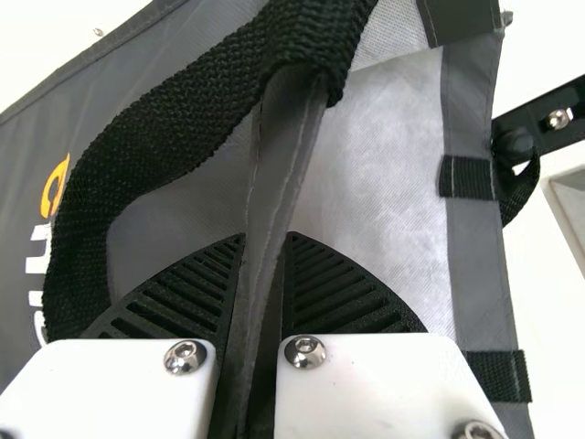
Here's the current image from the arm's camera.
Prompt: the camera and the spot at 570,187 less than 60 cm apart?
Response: yes

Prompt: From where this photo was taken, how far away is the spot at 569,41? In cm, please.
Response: 34.6

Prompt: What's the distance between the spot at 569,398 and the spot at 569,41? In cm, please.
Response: 42.1

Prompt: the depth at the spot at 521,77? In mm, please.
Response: 375

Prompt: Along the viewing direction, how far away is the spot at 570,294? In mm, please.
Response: 416

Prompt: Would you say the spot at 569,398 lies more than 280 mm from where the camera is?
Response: yes

